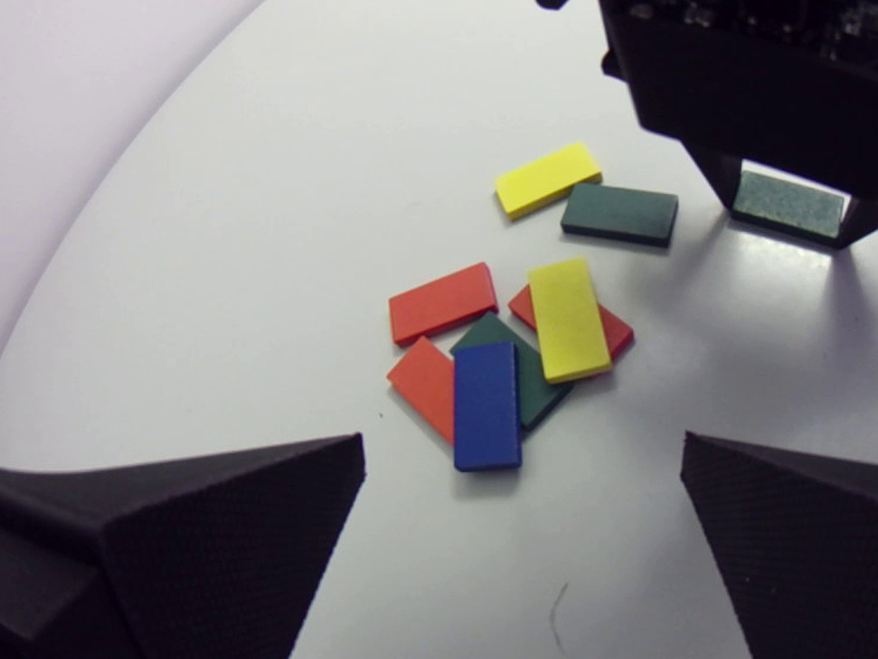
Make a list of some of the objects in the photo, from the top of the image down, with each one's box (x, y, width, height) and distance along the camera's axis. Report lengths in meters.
yellow block: [495, 142, 106, 78], 0.214 m
yellow block: [527, 258, 85, 124], 0.170 m
red block: [388, 262, 110, 84], 0.200 m
red block: [508, 286, 126, 74], 0.173 m
red block: [386, 338, 68, 107], 0.187 m
blue block: [453, 341, 68, 130], 0.165 m

